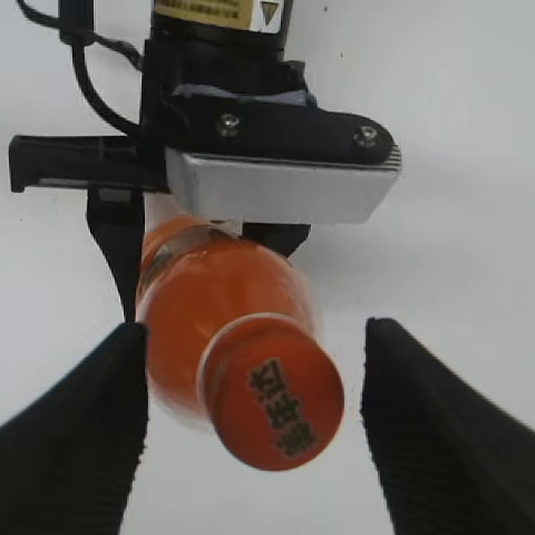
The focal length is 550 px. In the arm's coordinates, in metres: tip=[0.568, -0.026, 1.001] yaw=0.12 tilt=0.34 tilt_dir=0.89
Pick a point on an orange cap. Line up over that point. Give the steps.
Orange cap: at (280, 407)
Where the gripper would land: (260, 362)
Offset right in the picture ≈ 0.001 m
Offset up in the picture ≈ -0.006 m
Picture right, in the arm's axes = (cos(yaw), sin(yaw)) = (cos(0.12), sin(0.12)) = (0.993, 0.120)
Picture up, in the arm's axes = (-sin(yaw), cos(yaw)) = (-0.120, 0.993)
Move = offset right × picture right + offset up × picture up = 0.001 × (0.993, 0.120) + (-0.006) × (-0.120, 0.993) = (0.002, -0.006) m
New position = tip + move = (0.568, -0.026) + (0.002, -0.006) = (0.570, -0.032) m
Length of the move = √(0.002² + (-0.006)²) = 0.006 m
Lined up before moving (within 0.02 m)? 0.006 < 0.02, so yes
